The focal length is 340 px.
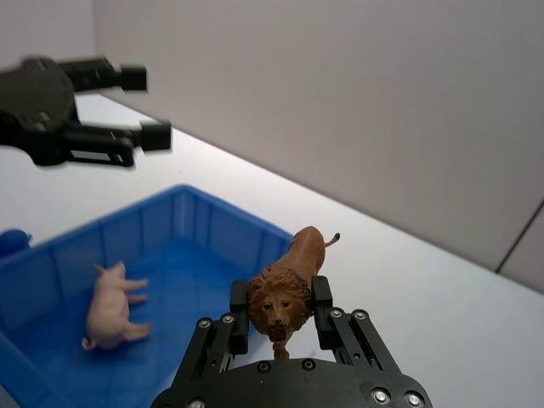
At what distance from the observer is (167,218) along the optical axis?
1.303ft

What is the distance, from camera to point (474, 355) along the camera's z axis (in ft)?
1.143

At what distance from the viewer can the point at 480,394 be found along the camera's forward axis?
1.019ft

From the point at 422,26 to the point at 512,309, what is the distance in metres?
0.386

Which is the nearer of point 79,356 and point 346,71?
point 79,356

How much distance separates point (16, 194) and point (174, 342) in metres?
0.329

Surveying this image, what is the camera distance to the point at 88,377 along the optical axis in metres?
0.261

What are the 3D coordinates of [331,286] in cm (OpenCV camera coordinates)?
(7.4, 9.9, 40.4)

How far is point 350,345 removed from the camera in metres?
0.131

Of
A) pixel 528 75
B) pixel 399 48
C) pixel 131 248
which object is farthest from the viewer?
pixel 399 48

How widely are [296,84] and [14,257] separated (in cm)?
46.3

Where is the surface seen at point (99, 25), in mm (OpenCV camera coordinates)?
(-407, -429, 793)

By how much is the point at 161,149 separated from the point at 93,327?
162 mm

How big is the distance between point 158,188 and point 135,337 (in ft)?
0.938

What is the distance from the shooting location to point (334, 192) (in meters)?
0.596

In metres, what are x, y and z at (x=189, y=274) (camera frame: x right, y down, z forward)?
(-0.090, 0.079, 0.374)

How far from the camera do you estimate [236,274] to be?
0.388m

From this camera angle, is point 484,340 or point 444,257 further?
point 444,257

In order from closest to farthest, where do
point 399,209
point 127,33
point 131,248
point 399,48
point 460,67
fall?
point 131,248
point 460,67
point 399,48
point 399,209
point 127,33

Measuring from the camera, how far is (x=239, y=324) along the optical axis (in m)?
0.148

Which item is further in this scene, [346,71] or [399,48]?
[346,71]

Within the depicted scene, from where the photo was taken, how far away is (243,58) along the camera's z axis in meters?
0.606

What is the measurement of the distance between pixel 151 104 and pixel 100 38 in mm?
217
